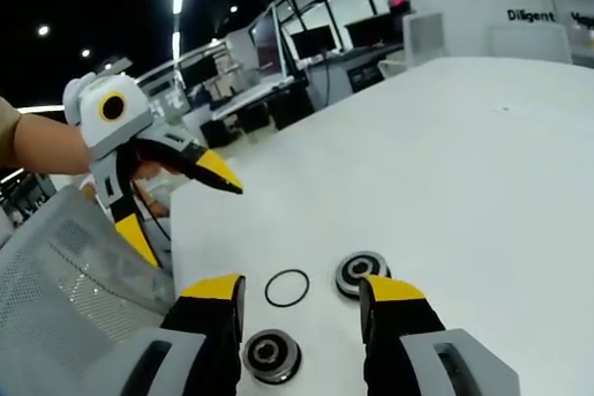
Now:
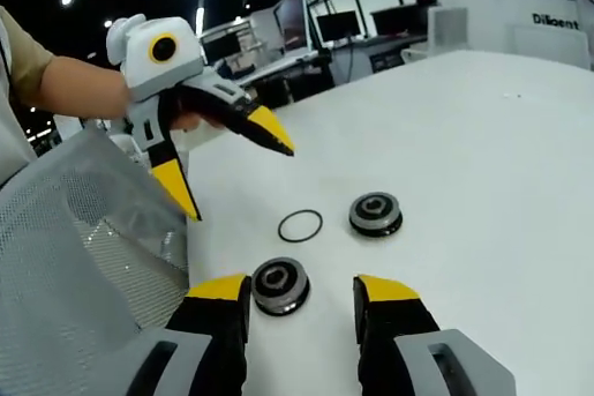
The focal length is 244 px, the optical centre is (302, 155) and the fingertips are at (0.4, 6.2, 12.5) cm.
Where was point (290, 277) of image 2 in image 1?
[280, 351]
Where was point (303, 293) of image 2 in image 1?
[296, 363]
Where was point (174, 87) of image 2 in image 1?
[129, 141]
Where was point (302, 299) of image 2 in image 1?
[295, 368]
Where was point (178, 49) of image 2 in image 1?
[126, 105]
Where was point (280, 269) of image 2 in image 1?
[270, 343]
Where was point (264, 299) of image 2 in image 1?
[258, 372]
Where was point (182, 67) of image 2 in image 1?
[133, 122]
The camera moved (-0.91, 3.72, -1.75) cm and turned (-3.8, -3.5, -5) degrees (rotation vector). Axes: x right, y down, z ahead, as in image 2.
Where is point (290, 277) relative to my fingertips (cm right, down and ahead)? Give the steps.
Same point in image 1: (280, 351)
Lens distortion: too large to triangulate
Depth by eye ~ 15.0 cm
Right of the camera ~ -0.9 cm
Down from the camera ~ 8.2 cm
From the fingertips = (right, down, depth) - fingertips = (-0.9, 8.2, 15.0) - (0.4, 6.2, 12.5) = (-1.3, 2.0, 2.5) cm
Between the fingers? no
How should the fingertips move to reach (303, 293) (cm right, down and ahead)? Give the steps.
Same point in image 1: (296, 363)
Lens distortion: too large to triangulate
Depth by eye ~ 14.7 cm
Right of the camera ~ 0.1 cm
Down from the camera ~ 9.4 cm
From the fingertips = (right, down, depth) - fingertips = (0.1, 9.4, 14.7) - (0.4, 6.2, 12.5) = (-0.3, 3.2, 2.2) cm
Between the fingers? no
